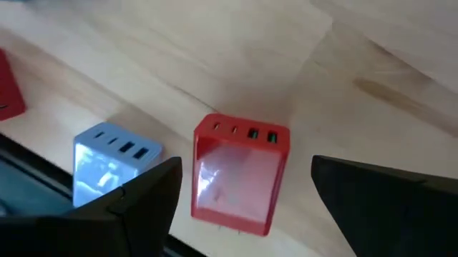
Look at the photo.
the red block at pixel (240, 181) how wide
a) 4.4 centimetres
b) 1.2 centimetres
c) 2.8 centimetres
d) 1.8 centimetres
a

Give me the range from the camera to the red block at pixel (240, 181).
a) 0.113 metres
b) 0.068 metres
a

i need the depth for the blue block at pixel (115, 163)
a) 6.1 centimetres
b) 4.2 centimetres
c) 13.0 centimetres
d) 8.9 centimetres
c

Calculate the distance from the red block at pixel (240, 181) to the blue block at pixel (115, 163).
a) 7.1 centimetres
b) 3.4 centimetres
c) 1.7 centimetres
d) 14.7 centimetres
a

